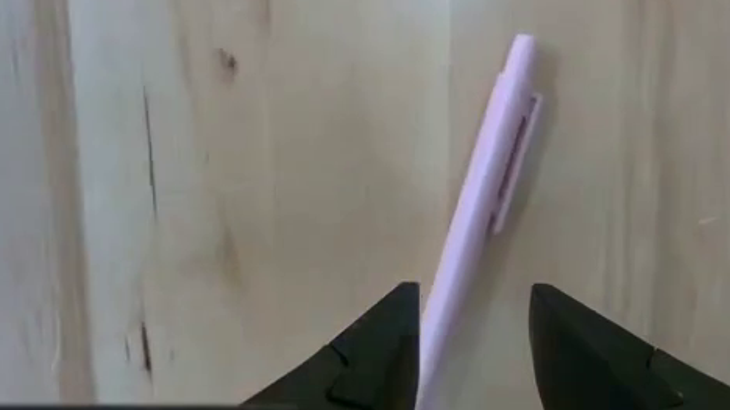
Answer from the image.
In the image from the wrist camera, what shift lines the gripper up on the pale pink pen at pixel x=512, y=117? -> 0.9 centimeters to the right / 3.7 centimeters up
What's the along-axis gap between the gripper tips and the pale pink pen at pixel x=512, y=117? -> 3.1 centimeters
